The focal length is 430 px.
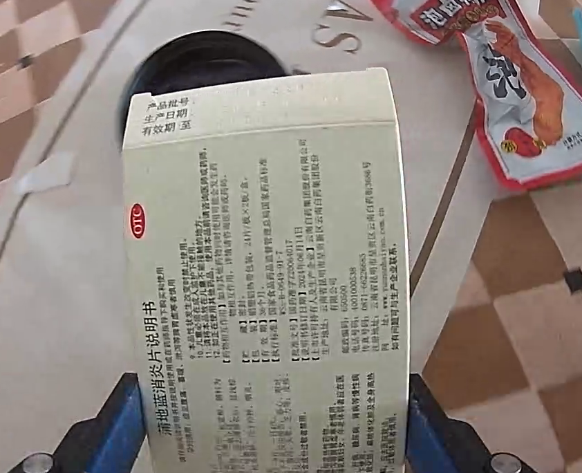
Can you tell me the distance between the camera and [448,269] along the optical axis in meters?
0.200

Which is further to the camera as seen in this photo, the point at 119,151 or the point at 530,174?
the point at 119,151

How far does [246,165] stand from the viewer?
0.099 metres

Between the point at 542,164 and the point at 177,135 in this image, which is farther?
the point at 542,164

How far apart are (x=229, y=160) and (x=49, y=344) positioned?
18.8cm

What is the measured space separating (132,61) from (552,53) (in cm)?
27.3

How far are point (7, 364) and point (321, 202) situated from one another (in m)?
0.233

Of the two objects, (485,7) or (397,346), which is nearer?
(397,346)

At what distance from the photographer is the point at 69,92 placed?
249mm

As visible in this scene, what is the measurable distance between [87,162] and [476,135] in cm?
22.6

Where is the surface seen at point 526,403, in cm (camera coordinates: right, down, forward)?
(12.2, 8.3, 18.2)

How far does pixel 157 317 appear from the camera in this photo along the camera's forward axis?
0.335 feet

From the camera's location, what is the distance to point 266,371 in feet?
0.326

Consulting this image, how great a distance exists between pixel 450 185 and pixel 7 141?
289mm

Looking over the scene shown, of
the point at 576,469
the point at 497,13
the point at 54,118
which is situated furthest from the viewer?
the point at 54,118

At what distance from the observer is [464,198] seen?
0.678 ft

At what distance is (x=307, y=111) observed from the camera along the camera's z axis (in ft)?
0.331

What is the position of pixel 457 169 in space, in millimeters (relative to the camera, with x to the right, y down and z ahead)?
(88, -36, 210)

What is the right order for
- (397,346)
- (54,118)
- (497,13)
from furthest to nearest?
(54,118) > (497,13) > (397,346)

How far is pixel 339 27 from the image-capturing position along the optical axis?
0.771 feet

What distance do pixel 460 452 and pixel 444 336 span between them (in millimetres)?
127

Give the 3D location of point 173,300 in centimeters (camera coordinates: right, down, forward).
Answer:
(-2.9, 1.6, 10.2)

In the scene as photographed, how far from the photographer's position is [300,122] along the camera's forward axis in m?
0.099
